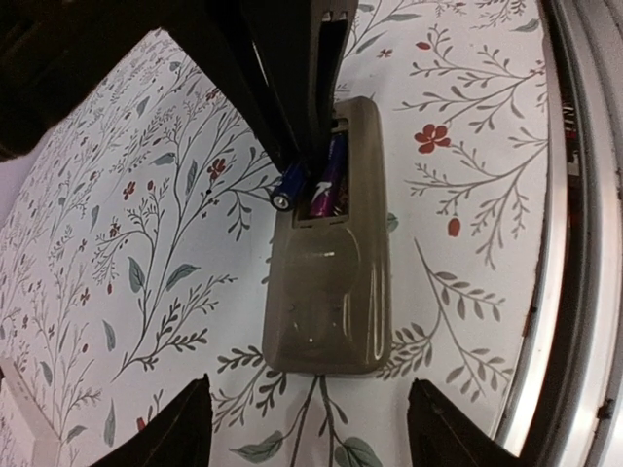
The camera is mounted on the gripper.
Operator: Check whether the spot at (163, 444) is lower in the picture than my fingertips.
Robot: Yep
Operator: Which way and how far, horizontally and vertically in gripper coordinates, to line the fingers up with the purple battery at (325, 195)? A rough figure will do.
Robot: Right: 1 cm and up: 4 cm
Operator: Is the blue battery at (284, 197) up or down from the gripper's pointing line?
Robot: Up
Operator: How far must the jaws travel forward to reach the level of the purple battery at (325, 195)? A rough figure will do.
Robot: 6 cm
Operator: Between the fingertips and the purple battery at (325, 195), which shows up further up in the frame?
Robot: The purple battery at (325, 195)
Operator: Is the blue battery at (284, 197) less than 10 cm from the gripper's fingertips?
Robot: Yep
